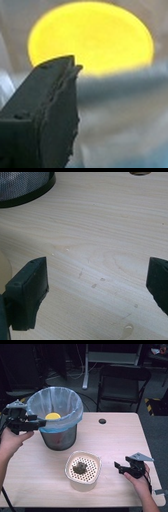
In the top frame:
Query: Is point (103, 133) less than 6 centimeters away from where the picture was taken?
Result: no
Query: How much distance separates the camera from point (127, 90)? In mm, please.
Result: around 128 millimeters
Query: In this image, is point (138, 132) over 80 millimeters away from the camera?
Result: yes
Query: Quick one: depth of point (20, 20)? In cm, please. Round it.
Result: around 30 centimeters
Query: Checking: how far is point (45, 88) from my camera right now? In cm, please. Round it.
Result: around 9 centimeters
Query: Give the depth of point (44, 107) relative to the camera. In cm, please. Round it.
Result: around 8 centimeters
